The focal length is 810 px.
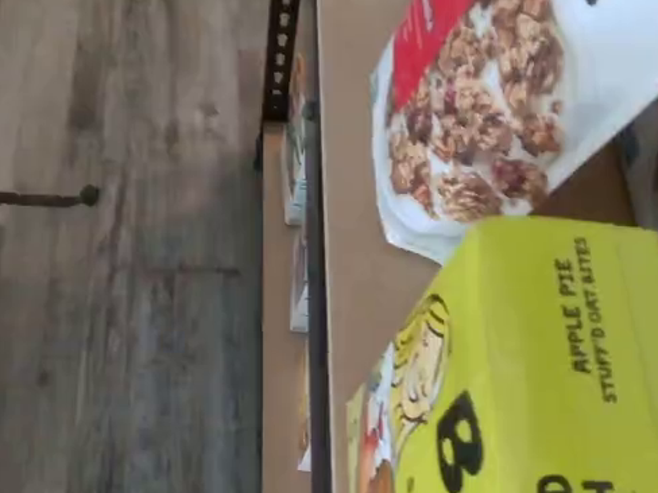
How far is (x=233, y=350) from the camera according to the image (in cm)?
110.0

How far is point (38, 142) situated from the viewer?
1.228 metres

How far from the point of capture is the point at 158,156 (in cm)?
124.0

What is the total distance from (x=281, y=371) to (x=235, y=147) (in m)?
0.404

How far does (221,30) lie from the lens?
1.379m

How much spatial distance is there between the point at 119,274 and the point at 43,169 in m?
0.205

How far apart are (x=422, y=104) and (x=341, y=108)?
8.6cm

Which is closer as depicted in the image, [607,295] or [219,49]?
[607,295]

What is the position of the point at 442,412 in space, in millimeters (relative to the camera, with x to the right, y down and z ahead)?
(28, 41, 197)

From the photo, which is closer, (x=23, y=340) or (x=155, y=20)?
(x=23, y=340)

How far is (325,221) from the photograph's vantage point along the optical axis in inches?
14.59

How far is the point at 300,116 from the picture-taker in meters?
0.966

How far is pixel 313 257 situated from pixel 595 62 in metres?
0.188

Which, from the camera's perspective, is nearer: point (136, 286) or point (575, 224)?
point (575, 224)

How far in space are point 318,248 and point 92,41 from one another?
107.6 centimetres

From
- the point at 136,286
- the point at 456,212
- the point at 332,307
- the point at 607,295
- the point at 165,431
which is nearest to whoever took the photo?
the point at 607,295

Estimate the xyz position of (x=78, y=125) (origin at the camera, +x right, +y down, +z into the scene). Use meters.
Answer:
(-0.373, -0.179, 1.251)

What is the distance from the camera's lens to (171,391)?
1.064 metres

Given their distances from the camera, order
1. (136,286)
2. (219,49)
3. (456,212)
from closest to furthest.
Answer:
(456,212), (136,286), (219,49)

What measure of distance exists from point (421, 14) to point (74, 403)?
2.774ft

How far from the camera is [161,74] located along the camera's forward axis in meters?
1.318

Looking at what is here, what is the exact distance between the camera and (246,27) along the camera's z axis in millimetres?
1389

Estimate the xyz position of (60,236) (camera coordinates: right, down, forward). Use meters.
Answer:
(-0.373, -0.013, 1.156)
